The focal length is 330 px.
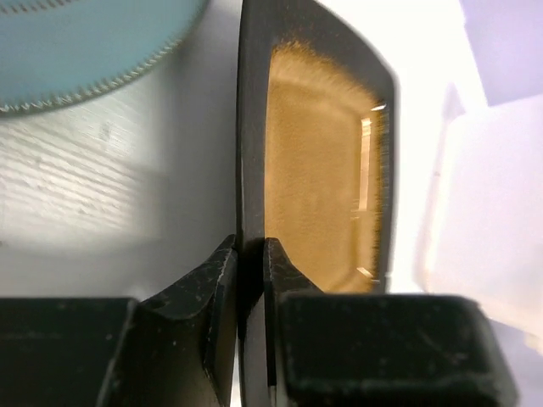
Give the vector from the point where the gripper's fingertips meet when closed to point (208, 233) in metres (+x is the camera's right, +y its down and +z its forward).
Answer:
(-0.023, -0.003, 0.018)

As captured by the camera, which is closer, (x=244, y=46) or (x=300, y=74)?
(x=244, y=46)

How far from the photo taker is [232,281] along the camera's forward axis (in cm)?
11.2

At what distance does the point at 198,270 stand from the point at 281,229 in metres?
0.10

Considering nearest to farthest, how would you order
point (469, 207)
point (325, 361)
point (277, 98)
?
point (325, 361) → point (277, 98) → point (469, 207)

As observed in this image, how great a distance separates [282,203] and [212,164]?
0.05m

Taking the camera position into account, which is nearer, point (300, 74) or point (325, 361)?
point (325, 361)

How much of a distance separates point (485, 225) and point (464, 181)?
0.204 feet

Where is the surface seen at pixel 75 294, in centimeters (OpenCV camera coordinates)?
(-7.1, 3.3, 12.4)

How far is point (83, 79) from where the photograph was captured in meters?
0.10

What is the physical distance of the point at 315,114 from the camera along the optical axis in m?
0.21

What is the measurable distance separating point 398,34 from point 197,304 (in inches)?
13.04

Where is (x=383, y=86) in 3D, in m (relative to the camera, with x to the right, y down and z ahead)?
(0.091, -0.093, 0.256)

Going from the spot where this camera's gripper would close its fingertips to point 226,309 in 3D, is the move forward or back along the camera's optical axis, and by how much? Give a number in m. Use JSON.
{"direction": "back", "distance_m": 0.050}

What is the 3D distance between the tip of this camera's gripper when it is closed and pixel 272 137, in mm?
63

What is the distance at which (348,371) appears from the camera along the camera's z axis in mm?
30

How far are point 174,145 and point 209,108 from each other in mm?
27

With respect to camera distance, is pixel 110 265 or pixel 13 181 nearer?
pixel 13 181

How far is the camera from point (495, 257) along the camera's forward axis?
35.0 cm

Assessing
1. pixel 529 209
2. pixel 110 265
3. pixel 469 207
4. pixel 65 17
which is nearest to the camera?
pixel 65 17

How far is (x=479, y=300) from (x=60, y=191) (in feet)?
1.30

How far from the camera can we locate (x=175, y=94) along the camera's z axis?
0.486 ft

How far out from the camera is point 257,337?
14.3 cm

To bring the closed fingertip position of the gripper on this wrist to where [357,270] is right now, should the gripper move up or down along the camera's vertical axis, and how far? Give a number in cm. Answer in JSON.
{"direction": "down", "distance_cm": 3.3}

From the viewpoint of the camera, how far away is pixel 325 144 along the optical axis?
22.1 cm

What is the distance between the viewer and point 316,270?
0.730ft

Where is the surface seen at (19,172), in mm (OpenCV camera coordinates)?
(-81, -11, 108)
